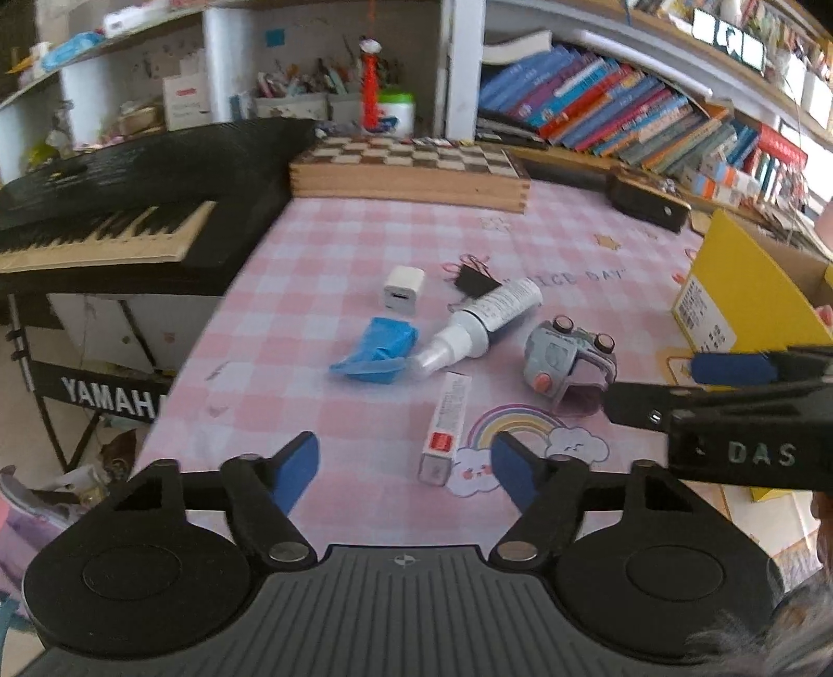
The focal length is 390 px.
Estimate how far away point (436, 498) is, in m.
0.19
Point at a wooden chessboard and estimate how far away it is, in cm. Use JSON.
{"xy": [380, 167], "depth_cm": 41.3}
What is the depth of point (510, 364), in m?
0.26
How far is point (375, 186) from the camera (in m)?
0.43
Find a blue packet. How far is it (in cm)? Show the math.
Pixel: (383, 349)
Edges: (360, 338), (398, 372)
Size in the image = √((398 - 360)² + (372 - 338)²) = 51 px
Actual size ≈ 3.2 cm
Depth = focal length · actual size / size in the image = 390 · 3.2 / 51 = 24.5 cm
